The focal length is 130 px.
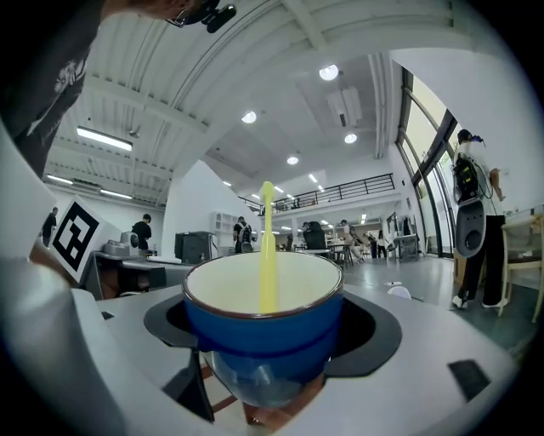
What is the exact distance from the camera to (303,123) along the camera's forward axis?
173.61 inches

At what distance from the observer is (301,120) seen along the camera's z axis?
4297 mm

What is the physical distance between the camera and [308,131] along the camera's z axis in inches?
189.12

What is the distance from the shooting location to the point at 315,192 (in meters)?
6.386

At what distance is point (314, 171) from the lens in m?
6.406

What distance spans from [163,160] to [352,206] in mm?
6625

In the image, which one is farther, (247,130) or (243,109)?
(247,130)

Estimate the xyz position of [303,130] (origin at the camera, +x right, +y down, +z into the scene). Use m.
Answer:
(1.375, -3.779, 4.788)

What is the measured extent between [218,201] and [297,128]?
435.7 centimetres

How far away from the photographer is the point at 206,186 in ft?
12.732

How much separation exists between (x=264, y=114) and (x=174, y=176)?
392.8cm

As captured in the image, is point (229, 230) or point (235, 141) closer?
point (229, 230)

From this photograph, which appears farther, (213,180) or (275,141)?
(275,141)

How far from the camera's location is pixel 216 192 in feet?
13.757

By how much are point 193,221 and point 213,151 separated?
449.9 centimetres

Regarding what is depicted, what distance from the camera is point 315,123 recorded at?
170.28 inches

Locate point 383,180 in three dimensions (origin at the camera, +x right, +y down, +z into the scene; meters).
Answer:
(4.904, -1.710, 4.456)
